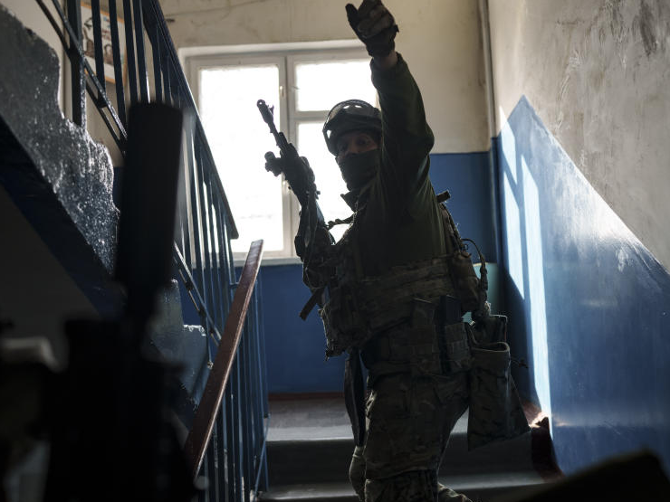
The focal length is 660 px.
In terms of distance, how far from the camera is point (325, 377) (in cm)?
463

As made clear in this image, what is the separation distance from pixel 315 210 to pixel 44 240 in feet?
3.07

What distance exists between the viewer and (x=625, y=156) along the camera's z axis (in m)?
2.13

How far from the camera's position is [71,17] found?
1.60 meters

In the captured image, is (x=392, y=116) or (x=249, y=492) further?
(x=249, y=492)

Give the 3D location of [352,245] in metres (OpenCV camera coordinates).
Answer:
(0.06, -0.02, 2.10)

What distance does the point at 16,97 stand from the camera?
1297 millimetres

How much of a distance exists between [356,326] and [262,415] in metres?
1.21

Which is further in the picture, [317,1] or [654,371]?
[317,1]

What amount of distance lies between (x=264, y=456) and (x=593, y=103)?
6.60 ft

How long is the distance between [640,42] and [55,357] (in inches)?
102

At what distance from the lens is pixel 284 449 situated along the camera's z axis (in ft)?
10.4

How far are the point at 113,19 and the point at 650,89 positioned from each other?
156 centimetres

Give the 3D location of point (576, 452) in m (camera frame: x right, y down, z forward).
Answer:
(1.03, 0.87, 2.78)

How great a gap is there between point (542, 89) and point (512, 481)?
73.6 inches

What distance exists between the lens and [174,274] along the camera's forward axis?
2.38m

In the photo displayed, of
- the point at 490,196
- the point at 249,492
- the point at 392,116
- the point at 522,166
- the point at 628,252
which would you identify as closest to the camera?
the point at 392,116

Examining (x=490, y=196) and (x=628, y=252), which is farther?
(x=490, y=196)

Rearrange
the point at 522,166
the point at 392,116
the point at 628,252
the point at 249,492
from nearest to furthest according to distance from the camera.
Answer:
the point at 392,116 < the point at 628,252 < the point at 249,492 < the point at 522,166

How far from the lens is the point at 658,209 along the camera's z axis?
1.87 metres

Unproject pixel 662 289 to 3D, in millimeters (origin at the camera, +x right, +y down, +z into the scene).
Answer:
(953, 114, 1873)

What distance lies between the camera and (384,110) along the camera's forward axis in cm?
177

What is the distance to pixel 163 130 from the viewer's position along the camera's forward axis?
57cm
